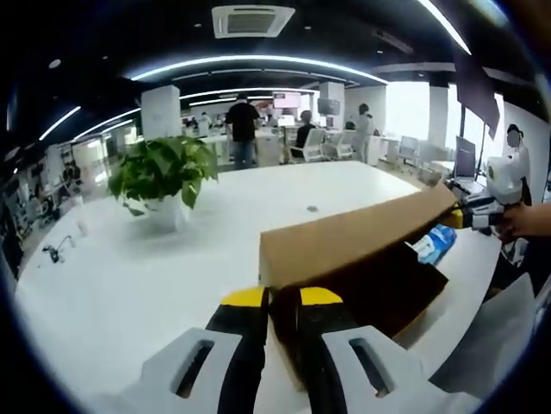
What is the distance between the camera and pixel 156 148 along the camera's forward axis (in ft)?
1.19

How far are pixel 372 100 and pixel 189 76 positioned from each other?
562.3cm

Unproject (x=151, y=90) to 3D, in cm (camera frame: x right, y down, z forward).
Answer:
(-370.7, -327.1, 338.5)

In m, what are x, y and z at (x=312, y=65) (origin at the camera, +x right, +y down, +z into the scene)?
(0.872, -3.955, 3.978)

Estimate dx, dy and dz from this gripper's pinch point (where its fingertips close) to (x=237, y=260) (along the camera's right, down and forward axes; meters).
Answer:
(-0.104, 0.079, 0.285)

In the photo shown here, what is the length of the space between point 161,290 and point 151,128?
5.52 m

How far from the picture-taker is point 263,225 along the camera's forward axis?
1.774ft

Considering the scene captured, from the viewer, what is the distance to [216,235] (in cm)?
49.8

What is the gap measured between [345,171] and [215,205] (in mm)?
775

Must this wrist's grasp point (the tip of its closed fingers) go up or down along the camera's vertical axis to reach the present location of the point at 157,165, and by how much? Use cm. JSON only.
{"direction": "up", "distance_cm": 14.5}

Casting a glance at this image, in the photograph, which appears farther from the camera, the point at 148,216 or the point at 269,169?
the point at 269,169

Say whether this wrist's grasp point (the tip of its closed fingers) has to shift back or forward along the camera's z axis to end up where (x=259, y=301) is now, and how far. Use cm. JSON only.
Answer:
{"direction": "back", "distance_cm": 3.9}

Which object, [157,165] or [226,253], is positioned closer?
[157,165]

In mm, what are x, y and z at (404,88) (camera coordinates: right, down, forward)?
(3531, -3372, 3548)

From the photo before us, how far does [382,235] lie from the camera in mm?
126

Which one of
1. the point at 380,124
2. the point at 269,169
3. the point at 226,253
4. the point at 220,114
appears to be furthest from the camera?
the point at 220,114

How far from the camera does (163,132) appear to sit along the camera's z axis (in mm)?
4079

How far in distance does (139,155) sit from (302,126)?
2.59 m

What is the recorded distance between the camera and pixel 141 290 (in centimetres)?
29.0

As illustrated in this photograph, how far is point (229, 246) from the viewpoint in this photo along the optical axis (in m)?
0.45

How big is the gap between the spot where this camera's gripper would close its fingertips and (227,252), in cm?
34.2

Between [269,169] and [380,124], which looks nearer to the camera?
[269,169]

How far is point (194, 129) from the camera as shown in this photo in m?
4.71

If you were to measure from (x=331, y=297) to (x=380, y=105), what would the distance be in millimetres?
6228

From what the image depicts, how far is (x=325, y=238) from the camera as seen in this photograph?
12.6 centimetres

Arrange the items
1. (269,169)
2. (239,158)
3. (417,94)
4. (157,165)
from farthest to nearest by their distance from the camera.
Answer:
(417,94)
(239,158)
(269,169)
(157,165)

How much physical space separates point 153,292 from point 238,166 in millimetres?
2738
